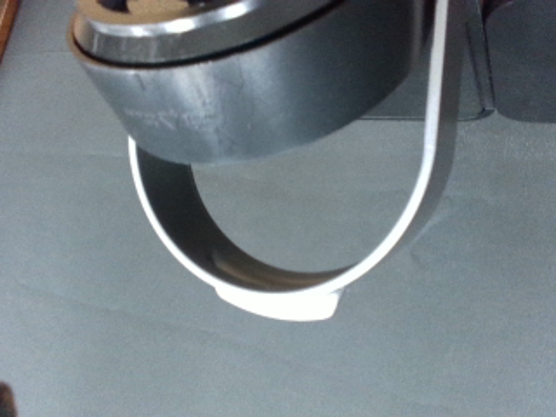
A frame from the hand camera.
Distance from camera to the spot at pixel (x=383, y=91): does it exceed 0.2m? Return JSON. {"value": false}
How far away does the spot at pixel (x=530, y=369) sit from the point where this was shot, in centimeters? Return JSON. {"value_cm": 34.3}
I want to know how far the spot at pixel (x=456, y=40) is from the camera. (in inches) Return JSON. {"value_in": 6.6}
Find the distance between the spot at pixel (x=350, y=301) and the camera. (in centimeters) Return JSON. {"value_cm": 40.1}
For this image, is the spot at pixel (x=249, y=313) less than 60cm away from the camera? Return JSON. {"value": true}
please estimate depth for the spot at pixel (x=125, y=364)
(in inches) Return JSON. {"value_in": 18.3}
